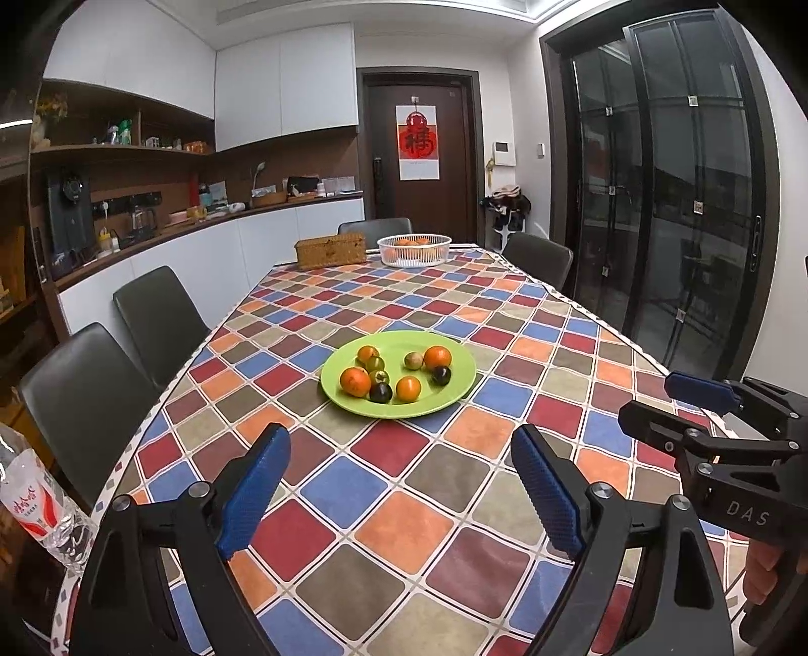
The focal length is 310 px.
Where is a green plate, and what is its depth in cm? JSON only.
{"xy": [457, 391], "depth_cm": 38.2}
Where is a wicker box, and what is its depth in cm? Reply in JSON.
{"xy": [331, 251], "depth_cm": 105.0}
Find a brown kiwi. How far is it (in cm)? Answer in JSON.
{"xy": [414, 360], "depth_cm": 44.8}
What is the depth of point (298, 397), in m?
0.416
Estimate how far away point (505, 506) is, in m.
0.250
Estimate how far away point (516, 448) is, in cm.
11.0
